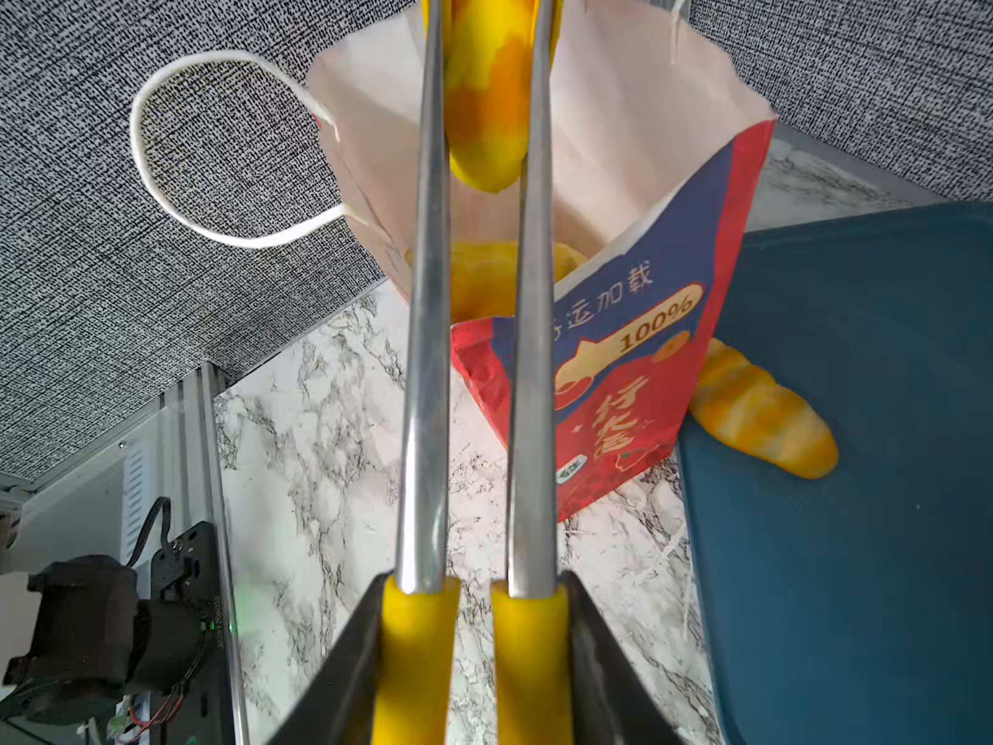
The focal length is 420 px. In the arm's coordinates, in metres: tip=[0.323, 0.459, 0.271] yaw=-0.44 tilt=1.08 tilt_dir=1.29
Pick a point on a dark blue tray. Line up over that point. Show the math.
Dark blue tray: pixel (894, 583)
Where the gripper would land: (478, 599)
Error right in the image ~ 0.194 m
Error up in the image ~ 0.029 m
Image right, in the arm's axes = (cos(yaw), sin(yaw)) = (cos(-0.44), sin(-0.44)) = (0.905, -0.426)
Image up, in the arm's axes = (-sin(yaw), cos(yaw)) = (0.426, 0.905)
Move = error right * image right + error up * image up = 0.194 * (0.905, -0.426) + 0.029 * (0.426, 0.905) = (0.188, -0.056) m
New position = tip + move = (0.323, 0.459) + (0.188, -0.056) = (0.511, 0.403) m
Distance to move = sqrt(0.188**2 + (-0.056)**2) = 0.196 m
Already lined up (within 0.02 m)? 0.196 >= 0.02, so no
